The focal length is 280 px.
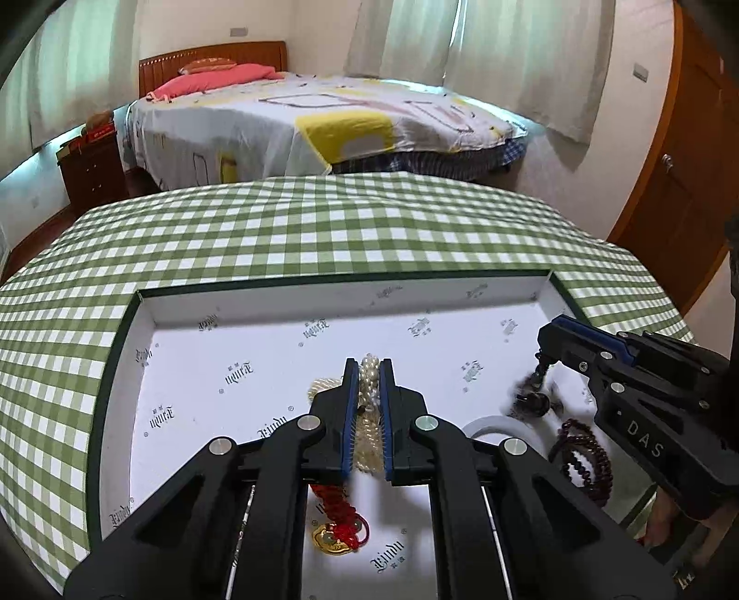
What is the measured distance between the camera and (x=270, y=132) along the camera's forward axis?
383 millimetres

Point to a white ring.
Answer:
[490,427]

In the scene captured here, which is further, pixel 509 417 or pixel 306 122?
pixel 306 122

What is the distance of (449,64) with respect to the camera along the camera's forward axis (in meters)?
1.20

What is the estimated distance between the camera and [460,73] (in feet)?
3.87

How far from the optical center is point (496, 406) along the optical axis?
15.8 centimetres

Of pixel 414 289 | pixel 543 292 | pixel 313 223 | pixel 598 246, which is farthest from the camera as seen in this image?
pixel 598 246

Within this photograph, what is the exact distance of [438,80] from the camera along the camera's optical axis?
1295 millimetres

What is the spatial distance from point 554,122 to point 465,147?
825 millimetres

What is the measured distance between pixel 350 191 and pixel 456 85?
4.886ft

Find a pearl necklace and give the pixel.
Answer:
[370,393]

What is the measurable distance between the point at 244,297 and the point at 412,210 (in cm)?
20.1

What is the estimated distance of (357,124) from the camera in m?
0.42

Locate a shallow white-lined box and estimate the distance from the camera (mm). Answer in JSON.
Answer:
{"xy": [324, 300], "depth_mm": 182}

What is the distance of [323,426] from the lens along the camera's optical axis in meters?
0.07

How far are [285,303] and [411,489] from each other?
5.24 inches

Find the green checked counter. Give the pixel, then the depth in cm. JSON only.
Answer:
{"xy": [324, 222], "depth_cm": 26.9}

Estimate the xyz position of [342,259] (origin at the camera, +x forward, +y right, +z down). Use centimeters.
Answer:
(24.1, -2.3, -3.3)

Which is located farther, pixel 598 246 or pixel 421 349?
pixel 598 246

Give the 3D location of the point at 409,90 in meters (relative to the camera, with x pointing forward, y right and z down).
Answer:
(1.189, 0.205, -1.080)

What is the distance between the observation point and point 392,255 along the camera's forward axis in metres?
0.25
